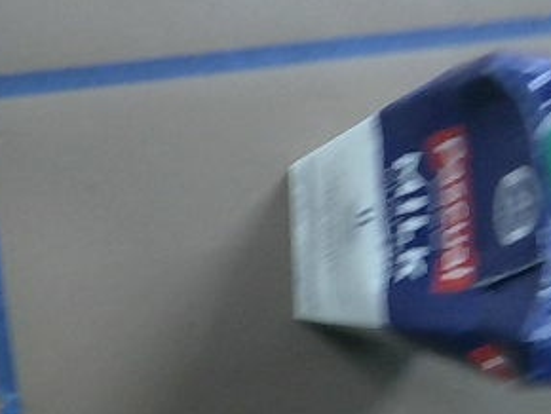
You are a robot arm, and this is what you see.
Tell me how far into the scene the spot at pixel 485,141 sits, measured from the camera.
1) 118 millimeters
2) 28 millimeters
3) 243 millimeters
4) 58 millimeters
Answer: 3)
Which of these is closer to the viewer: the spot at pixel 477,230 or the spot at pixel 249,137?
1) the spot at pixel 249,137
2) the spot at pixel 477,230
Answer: 2)
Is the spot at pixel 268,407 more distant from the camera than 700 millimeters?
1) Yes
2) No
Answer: 2)
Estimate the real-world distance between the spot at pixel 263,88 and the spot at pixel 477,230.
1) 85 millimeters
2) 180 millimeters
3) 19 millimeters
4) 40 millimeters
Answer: 2)
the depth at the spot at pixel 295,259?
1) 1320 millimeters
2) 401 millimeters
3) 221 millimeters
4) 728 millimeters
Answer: 2)
